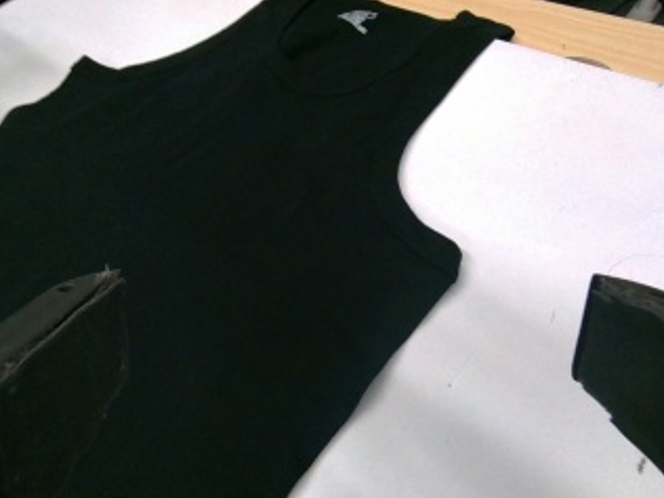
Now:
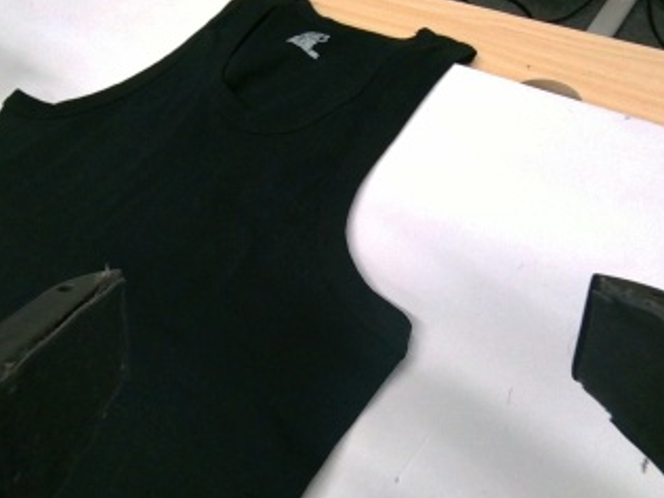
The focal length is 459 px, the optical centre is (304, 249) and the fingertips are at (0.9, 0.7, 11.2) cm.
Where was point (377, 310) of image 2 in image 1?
[429, 241]
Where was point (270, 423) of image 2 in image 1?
[331, 335]
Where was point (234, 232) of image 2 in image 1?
[292, 176]
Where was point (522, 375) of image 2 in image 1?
[565, 300]
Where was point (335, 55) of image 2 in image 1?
[382, 30]
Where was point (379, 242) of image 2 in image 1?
[429, 186]
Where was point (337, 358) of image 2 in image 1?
[392, 281]
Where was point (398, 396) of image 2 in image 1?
[449, 315]
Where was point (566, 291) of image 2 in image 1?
[603, 233]
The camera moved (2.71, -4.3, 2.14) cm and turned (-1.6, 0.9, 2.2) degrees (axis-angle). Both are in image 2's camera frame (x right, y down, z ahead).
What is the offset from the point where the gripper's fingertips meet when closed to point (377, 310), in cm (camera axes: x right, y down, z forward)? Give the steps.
In image 1: (429, 241)
Lens distortion: small
Corrected for the turn = (429, 241) rotated by (1.6, -0.9, -2.2) degrees = (421, 224)
Shift in y = 224 - 310 = -86 px
Pixels from centre = 224 - 249 = -25 px
Depth = (focal length · move down - pixels from centre · move ahead) / shift = (459 · (-4.3) - (-25) · 2.14) / (-86) = (-1973.7 - (-53.5)) / (-86) = -1920.2 / (-86) = 22.3 cm
Right of the camera = (x - centre x) · depth / focal length = (377 - 304) · 22.3 / 459 = 3.5 cm
Down from the camera = (y - centre y) · depth / focal length = (310 - 249) · 22.3 / 459 = 3.0 cm
From the fingertips = (right, down, depth) - fingertips = (3.5, 3.0, 22.3) - (0.9, 0.7, 11.2) = (2.6, 2.3, 11.1) cm
Between the fingers? no
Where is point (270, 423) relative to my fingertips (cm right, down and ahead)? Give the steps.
In image 1: (331, 335)
Lens distortion: small
Corrected for the turn = (331, 335) rotated by (1.6, -0.9, -2.2) degrees = (327, 321)
Shift in y = 321 - 423 = -102 px
Pixels from centre = 321 - 249 = 72 px
Depth = (focal length · move down - pixels from centre · move ahead) / shift = (459 · (-4.3) - 72 · 2.14) / (-102) = (-1973.7 - 154.08) / (-102) = -2127.78 / (-102) = 20.9 cm
Right of the camera = (x - centre x) · depth / focal length = (270 - 304) · 20.9 / 459 = -1.5 cm
Down from the camera = (y - centre y) · depth / focal length = (423 - 249) · 20.9 / 459 = 7.9 cm
From the fingertips = (right, down, depth) - fingertips = (-1.5, 7.9, 20.9) - (0.9, 0.7, 11.2) = (-2.4, 7.2, 9.7) cm
Between the fingers? no
